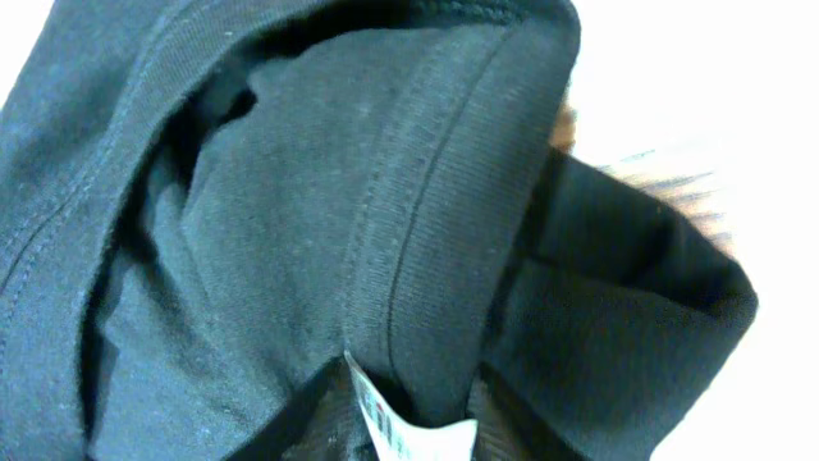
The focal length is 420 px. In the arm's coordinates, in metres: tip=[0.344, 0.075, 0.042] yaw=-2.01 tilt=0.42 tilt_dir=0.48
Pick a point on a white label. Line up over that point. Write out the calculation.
White label: pixel (408, 439)
Spot straight below the gripper: (404, 381)
Gap right in the image ≈ 0.005 m
Gap up in the image ≈ -0.004 m
Image right, in the arm's axes = (cos(yaw), sin(yaw)) = (cos(-2.01), sin(-2.01)) = (-0.425, -0.905)
Image up, in the arm's axes = (-sin(yaw), cos(yaw)) = (0.905, -0.425)
Move = gap right × image right + gap up × image up = 0.005 × (-0.425, -0.905) + (-0.004) × (0.905, -0.425) = (-0.006, -0.003) m
New position = tip + move = (0.344, 0.075) + (-0.006, -0.003) = (0.338, 0.072) m
Length of the move = √((-0.006)² + (-0.003)²) = 0.007 m
Already lined up (within 0.02 m)? 0.007 < 0.02, so yes
